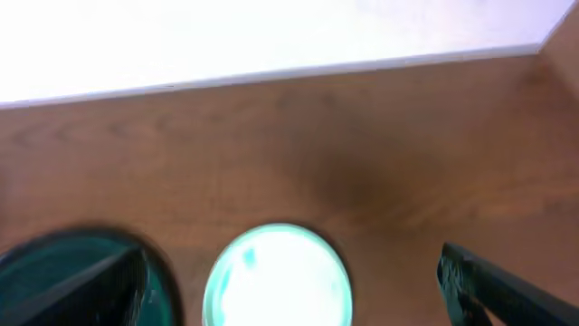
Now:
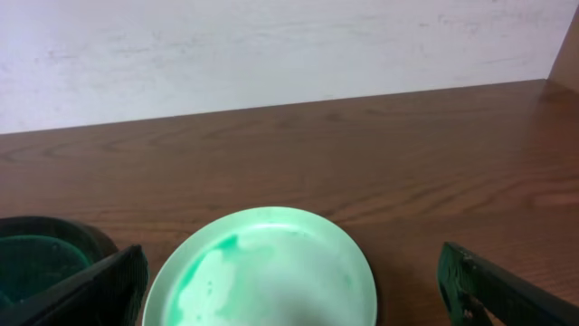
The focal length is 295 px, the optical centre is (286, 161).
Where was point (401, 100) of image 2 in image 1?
[395, 74]
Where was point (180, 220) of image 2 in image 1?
[205, 225]
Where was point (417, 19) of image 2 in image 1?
out of view
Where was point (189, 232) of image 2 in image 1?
[215, 237]
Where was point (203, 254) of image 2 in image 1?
[231, 265]
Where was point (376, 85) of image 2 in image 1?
[374, 56]
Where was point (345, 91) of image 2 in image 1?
[342, 61]
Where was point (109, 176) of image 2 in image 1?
[130, 170]
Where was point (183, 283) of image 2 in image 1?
[221, 290]
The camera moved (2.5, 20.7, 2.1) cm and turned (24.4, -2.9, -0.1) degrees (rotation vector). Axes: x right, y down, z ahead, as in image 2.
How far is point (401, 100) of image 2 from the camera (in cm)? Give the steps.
Same point in image 1: (395, 74)
Lens distortion: small
Without the rotation = (395, 74) rotated by (-24.4, 2.9, 0.1) degrees = (409, 202)
Disparity in y = 202 − 100 = 102 px
Pixels from centre = 202 − 161 = 41 px
Depth = (focal length × move down − pixels from centre × move ahead) ÷ disparity = (295 × 20.7 − 41 × 2.1) ÷ 102 = (6106.5 − 86.1) ÷ 102 = 6020.4 ÷ 102 = 59.0 cm
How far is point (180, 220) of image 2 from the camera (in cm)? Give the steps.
Same point in image 1: (205, 225)
Lens distortion: small
Without the rotation = (205, 225) rotated by (-24.4, 2.9, 0.1) degrees = (205, 378)
Disparity in y = 378 − 220 = 158 px
Pixels from centre = 378 − 161 = 217 px
Depth = (focal length × move down − pixels from centre × move ahead) ÷ disparity = (295 × 20.7 − 217 × 2.1) ÷ 158 = (6106.5 − 455.7) ÷ 158 = 5650.8 ÷ 158 = 35.8 cm
